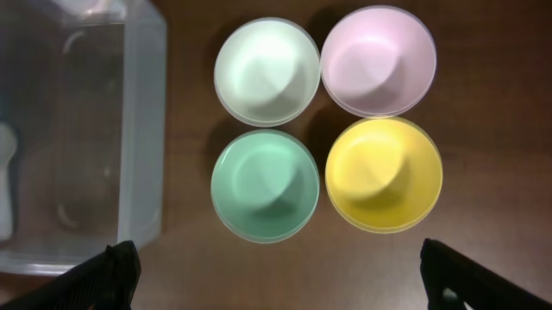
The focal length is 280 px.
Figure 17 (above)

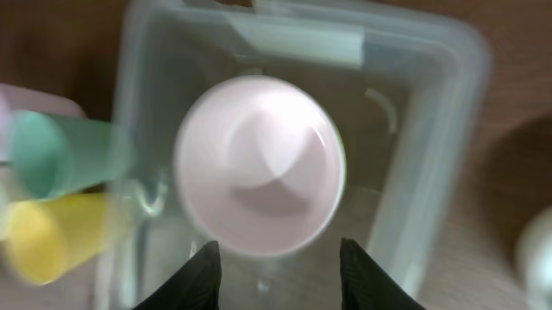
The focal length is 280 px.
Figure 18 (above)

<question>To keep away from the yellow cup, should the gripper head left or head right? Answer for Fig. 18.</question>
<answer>Right.</answer>
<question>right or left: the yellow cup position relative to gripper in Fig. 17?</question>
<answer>Right.</answer>
